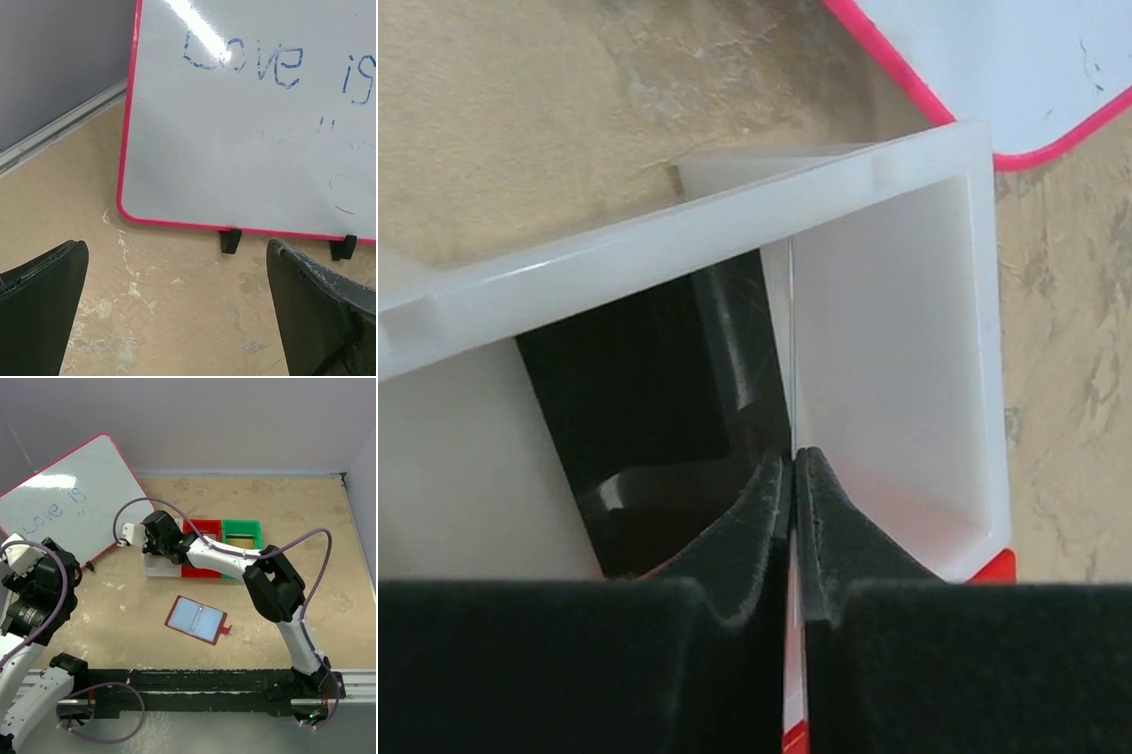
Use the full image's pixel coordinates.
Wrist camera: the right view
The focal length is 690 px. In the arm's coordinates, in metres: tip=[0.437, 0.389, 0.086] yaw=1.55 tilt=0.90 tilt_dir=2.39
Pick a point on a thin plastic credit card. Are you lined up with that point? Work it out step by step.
Thin plastic credit card: at (793, 344)
Where the gripper would land, going straight down: (666, 402)
Gap right in the image ≈ 0.046 m
Gap up in the image ≈ 0.010 m
Image right, in the arm's axes = (cos(yaw), sin(yaw)) = (cos(1.55), sin(1.55)) = (0.021, 1.000)
Image up, in the arm's axes = (-sin(yaw), cos(yaw)) = (-1.000, 0.021)
Move = gap right · image right + gap up · image up = 0.046 · (0.021, 1.000) + 0.010 · (-1.000, 0.021) = (-0.009, 0.046) m
Goal = tip + move = (0.437, 0.389) + (-0.009, 0.046) = (0.428, 0.435) m
Distance to move = √((-0.009)² + 0.046²) = 0.047 m
Lined up (within 0.02 m)? 0.047 ≥ 0.02, so no
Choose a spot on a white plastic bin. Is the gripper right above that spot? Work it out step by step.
White plastic bin: at (594, 269)
Where the gripper would land, going straight down: (666, 402)
Gap right in the image ≈ -0.046 m
Gap up in the image ≈ 0.045 m
Image right, in the arm's axes = (cos(yaw), sin(yaw)) = (cos(1.55), sin(1.55)) = (0.021, 1.000)
Image up, in the arm's axes = (-sin(yaw), cos(yaw)) = (-1.000, 0.021)
Move = gap right · image right + gap up · image up = -0.046 · (0.021, 1.000) + 0.045 · (-1.000, 0.021) = (-0.046, -0.045) m
Goal = tip + move = (0.437, 0.389) + (-0.046, -0.045) = (0.391, 0.344) m
Distance to move = √((-0.046)² + (-0.045)²) = 0.064 m
Lined up (within 0.02 m)? 0.064 ≥ 0.02, so no
